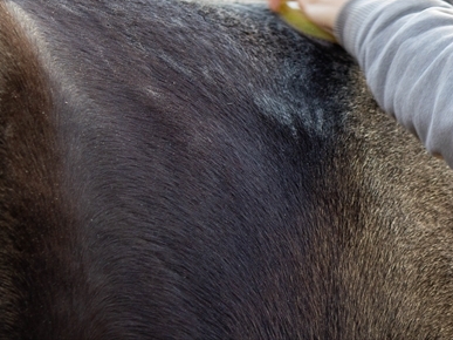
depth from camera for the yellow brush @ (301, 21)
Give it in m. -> 1.77
